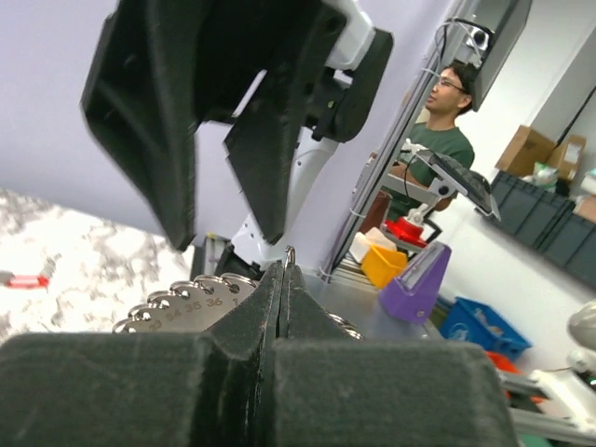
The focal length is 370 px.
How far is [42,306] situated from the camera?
18.41 inches

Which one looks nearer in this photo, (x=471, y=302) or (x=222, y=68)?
(x=222, y=68)

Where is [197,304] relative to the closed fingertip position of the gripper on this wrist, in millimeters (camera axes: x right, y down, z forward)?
(-40, 15, 14)

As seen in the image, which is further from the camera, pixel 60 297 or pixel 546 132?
pixel 546 132

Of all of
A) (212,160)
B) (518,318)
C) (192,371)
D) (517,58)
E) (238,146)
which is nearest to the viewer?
(192,371)

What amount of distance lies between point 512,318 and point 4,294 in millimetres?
2519

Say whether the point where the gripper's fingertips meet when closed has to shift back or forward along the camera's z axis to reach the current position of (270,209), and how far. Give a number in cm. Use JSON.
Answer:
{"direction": "forward", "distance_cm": 4.3}

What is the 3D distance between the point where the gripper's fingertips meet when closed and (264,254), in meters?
0.34

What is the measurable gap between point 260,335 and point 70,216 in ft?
2.39

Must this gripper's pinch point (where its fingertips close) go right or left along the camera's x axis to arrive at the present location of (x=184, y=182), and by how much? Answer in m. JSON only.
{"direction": "left", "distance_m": 0.040}

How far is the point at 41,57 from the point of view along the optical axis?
625 mm

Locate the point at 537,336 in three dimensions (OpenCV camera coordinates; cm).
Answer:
(138.6, 63.5, 210.7)

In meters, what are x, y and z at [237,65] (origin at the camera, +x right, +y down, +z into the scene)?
(-0.033, -0.084, 0.187)

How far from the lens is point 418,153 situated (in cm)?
69.5

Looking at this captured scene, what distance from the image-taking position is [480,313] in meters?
2.25

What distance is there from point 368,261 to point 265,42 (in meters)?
0.90

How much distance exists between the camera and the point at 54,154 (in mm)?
693

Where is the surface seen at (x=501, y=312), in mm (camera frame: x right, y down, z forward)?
(1292, 543, 2326)

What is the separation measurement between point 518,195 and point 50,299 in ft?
8.48

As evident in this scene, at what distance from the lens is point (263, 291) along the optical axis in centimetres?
11.1

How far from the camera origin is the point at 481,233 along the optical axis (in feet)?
8.54

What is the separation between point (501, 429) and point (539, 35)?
3.29 metres

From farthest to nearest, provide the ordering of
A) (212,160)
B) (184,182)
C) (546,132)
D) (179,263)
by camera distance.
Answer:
(546,132)
(212,160)
(179,263)
(184,182)

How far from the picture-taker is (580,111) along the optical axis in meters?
2.41

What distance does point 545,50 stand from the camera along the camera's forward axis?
8.066 ft

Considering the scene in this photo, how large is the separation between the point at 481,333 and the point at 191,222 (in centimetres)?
223.6
